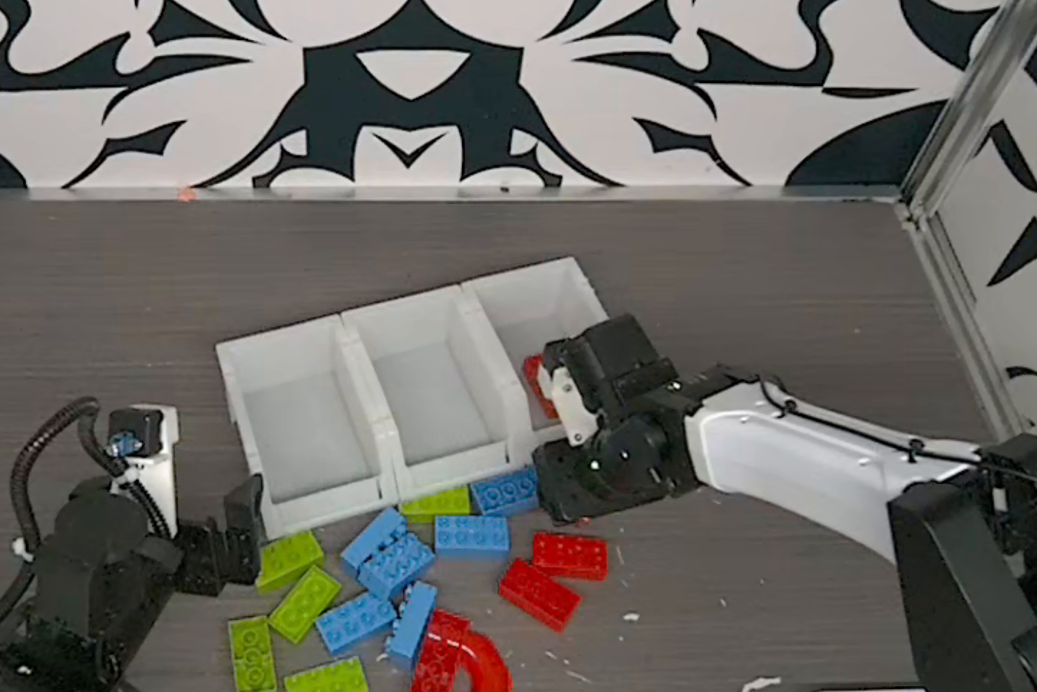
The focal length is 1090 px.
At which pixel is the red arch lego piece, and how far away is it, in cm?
(459, 686), 88.5 cm
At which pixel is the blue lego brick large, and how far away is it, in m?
(387, 554), 0.931 m
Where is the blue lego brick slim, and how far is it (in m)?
(416, 600), 0.906 m
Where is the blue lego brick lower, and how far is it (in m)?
(346, 625), 0.904 m
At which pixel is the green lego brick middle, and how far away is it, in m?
(316, 589), 0.939 m
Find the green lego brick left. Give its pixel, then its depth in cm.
(251, 643), 89.1 cm
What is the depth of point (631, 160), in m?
1.259
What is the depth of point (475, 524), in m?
0.968
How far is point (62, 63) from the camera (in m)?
1.149
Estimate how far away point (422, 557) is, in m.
0.938
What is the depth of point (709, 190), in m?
1.290
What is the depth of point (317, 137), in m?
1.233
